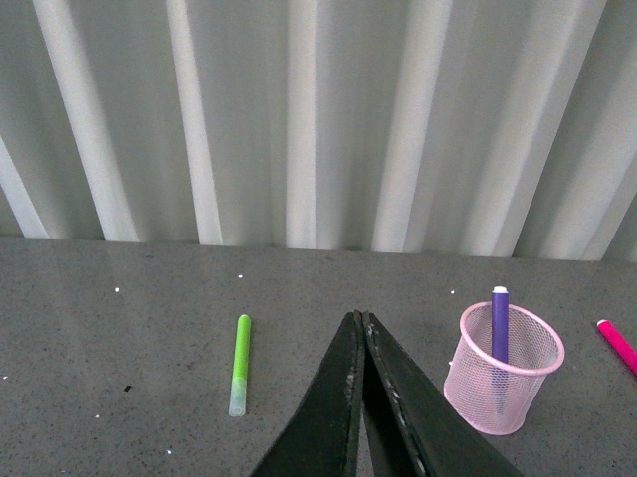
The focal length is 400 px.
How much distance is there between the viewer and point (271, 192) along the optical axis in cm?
65.0

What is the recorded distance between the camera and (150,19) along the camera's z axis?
505mm

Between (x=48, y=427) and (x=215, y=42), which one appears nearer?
(x=48, y=427)

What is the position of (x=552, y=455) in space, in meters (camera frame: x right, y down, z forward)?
(0.218, 0.197, 0.365)

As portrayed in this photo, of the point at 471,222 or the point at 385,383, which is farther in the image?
the point at 471,222

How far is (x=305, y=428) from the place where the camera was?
0.202 ft

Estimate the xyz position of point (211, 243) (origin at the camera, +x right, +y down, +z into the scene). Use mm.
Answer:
(-178, 0, 662)

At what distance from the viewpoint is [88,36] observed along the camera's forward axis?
0.488m

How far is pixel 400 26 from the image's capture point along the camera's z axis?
1.646 feet

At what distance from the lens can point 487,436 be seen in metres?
0.378

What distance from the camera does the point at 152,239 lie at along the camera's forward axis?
678 mm

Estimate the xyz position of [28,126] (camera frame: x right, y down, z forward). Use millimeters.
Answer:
(-419, -170, 568)

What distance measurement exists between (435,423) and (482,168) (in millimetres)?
616

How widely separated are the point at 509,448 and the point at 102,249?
617 mm

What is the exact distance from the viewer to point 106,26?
49.6 cm

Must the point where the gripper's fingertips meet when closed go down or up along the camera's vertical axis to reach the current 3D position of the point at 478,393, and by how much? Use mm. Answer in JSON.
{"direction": "down", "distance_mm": 115}

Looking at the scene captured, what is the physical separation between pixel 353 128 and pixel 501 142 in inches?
8.53

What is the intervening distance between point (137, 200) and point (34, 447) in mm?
375

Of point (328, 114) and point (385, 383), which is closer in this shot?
point (385, 383)

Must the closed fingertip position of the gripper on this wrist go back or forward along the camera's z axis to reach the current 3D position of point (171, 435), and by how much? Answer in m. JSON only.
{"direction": "forward", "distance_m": 0.263}

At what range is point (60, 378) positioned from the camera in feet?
1.362

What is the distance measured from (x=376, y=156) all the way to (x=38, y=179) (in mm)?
519

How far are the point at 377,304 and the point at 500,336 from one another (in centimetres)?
18.9

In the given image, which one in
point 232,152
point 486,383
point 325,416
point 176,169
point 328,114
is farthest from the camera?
point 176,169

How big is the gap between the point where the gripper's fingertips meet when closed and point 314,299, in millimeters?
449

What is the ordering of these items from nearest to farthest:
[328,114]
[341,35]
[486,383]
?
[486,383], [341,35], [328,114]

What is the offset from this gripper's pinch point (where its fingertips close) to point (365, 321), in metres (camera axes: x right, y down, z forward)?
(0.002, -0.003, -0.009)
